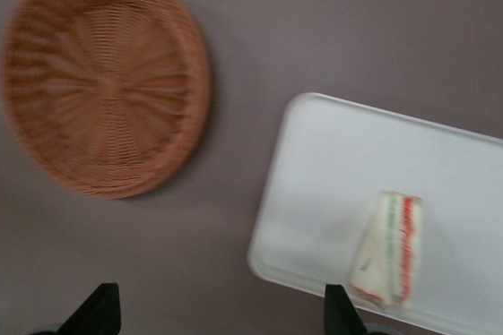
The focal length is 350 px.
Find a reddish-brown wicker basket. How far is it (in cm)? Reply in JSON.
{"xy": [106, 78], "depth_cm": 47.9}
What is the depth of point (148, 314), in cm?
54.5
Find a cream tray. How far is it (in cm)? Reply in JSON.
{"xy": [463, 173], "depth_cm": 43.3}
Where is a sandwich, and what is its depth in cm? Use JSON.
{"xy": [391, 251], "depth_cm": 46.1}
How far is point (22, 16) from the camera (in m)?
0.443
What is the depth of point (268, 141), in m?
0.467
